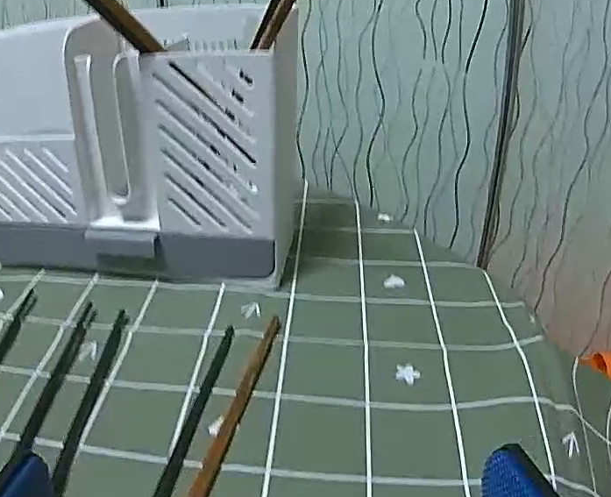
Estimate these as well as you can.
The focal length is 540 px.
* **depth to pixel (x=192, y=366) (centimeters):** 29.9
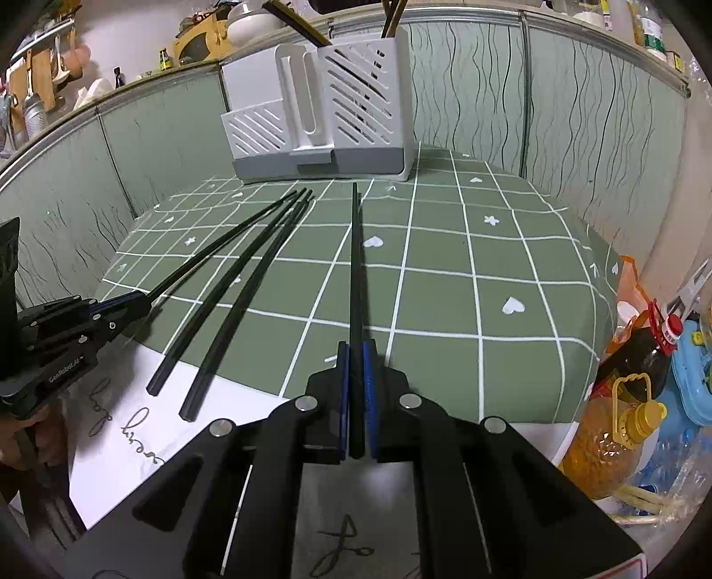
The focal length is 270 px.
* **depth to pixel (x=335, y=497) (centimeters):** 8.5
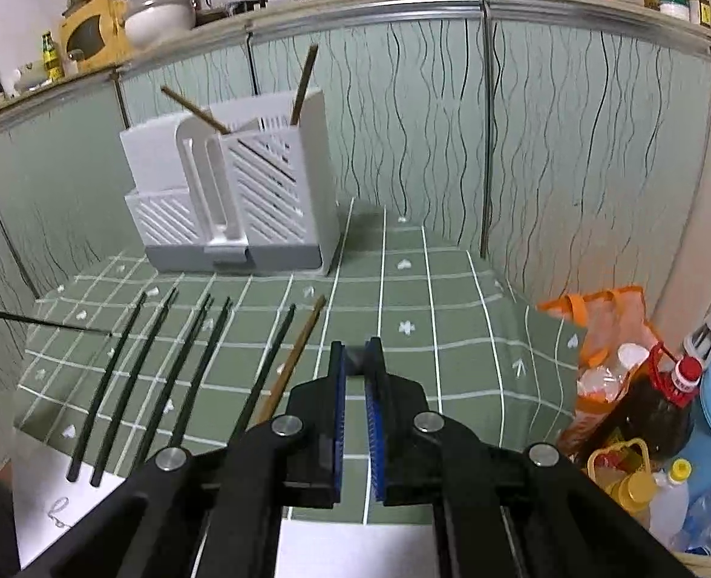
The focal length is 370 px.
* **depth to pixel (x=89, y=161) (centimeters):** 72.4
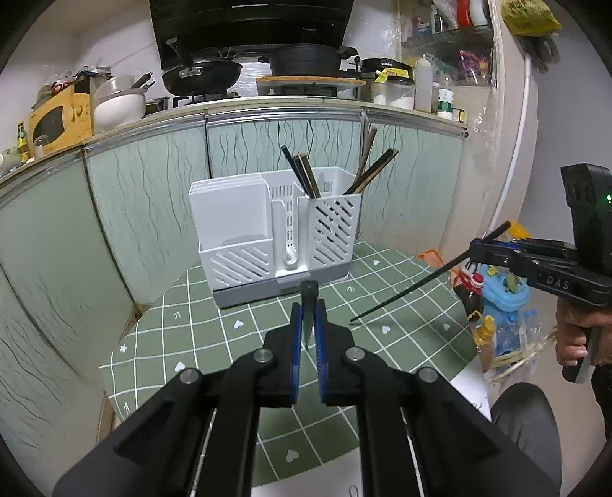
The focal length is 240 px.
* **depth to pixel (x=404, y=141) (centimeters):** 63.9
